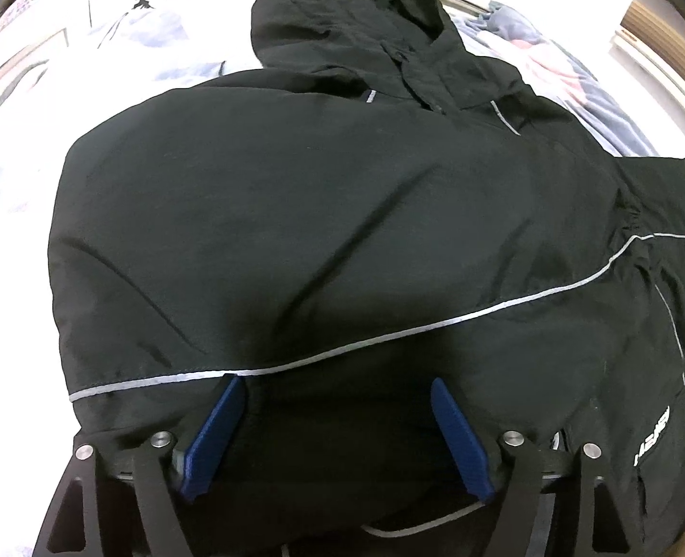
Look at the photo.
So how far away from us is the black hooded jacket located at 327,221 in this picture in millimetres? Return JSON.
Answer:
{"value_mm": 114}
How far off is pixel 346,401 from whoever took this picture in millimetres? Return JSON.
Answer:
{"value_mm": 101}
